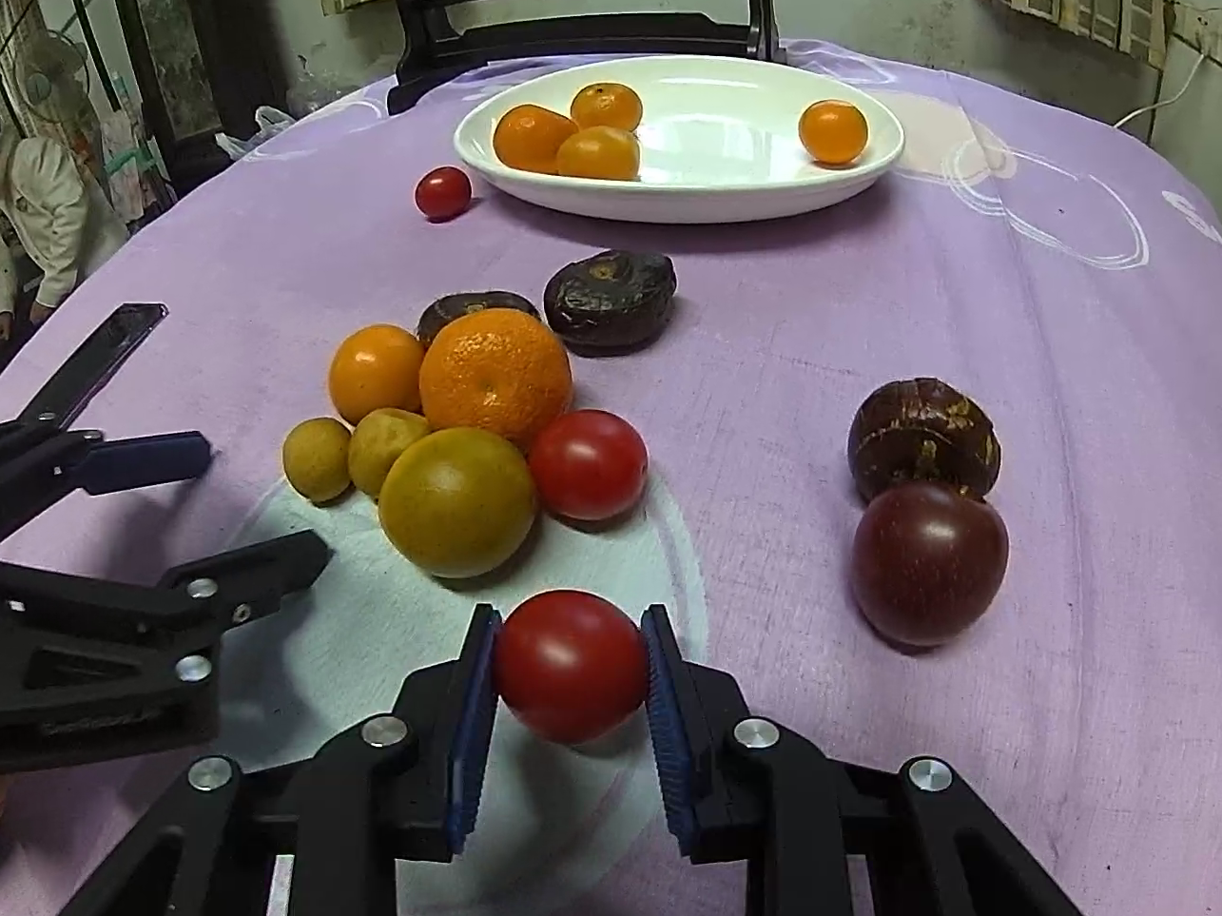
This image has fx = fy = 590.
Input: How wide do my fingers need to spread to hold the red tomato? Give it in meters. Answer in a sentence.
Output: It's about 0.028 meters across.
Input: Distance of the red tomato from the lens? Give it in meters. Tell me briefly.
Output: 0.099 meters from the camera.
